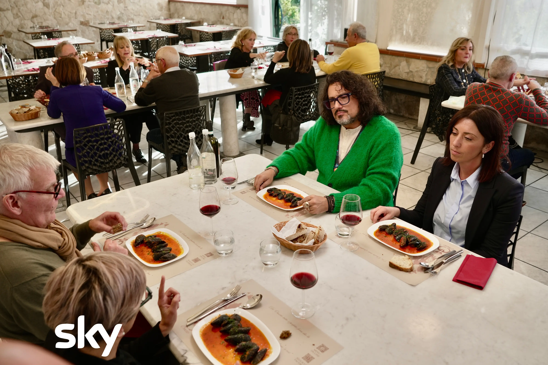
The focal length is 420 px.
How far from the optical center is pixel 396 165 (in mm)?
2205

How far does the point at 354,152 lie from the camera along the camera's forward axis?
232 centimetres

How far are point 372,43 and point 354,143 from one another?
12.5ft

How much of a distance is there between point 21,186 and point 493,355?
1598mm

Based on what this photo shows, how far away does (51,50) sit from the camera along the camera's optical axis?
788cm

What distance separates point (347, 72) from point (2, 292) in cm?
193

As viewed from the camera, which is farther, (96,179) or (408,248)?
(96,179)

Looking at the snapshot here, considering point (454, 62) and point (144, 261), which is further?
point (454, 62)

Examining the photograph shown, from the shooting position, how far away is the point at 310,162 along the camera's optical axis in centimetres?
260

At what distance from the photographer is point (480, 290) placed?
1473 millimetres

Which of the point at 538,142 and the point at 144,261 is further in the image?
the point at 538,142

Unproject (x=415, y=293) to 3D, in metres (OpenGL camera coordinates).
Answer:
(0.50, -0.39, -1.46)

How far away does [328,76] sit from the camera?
2.39 meters

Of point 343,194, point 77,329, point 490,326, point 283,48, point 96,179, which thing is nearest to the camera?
point 77,329

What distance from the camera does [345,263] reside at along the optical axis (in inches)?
64.2

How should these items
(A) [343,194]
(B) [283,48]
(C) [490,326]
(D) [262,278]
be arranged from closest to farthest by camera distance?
1. (C) [490,326]
2. (D) [262,278]
3. (A) [343,194]
4. (B) [283,48]

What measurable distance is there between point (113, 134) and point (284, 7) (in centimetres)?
624

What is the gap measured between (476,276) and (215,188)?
116 centimetres

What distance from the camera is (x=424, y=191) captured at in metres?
2.21

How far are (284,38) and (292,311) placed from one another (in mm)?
5145

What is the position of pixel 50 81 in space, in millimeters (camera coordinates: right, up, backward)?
(-2287, 1032, -4246)

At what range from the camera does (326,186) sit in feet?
7.51

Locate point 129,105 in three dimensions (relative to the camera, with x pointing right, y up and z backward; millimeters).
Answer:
(-1376, 729, -3947)
